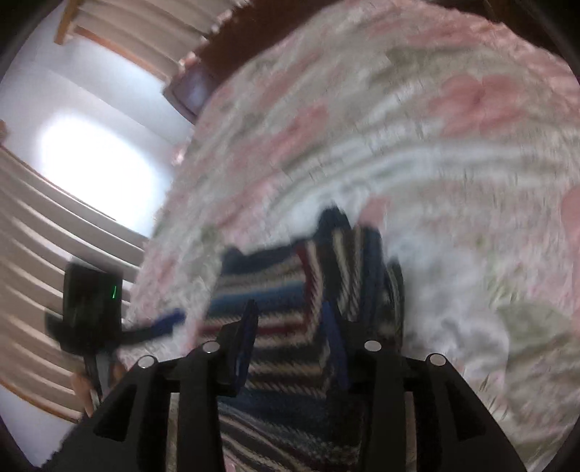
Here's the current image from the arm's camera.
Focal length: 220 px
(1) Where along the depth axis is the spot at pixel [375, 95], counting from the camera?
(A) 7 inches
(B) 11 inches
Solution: (B) 11 inches
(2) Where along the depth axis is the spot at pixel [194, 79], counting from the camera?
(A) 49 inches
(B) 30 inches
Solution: (A) 49 inches
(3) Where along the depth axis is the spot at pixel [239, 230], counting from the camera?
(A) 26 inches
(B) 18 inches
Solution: (B) 18 inches
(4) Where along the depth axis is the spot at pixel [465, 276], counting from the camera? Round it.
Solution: 5 inches.
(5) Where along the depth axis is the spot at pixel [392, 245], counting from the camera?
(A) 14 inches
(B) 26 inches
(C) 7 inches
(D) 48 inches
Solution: (C) 7 inches
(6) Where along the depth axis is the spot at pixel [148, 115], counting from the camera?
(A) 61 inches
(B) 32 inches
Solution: (A) 61 inches
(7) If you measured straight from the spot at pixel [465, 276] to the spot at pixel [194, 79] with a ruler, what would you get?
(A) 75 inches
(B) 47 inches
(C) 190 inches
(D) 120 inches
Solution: (A) 75 inches
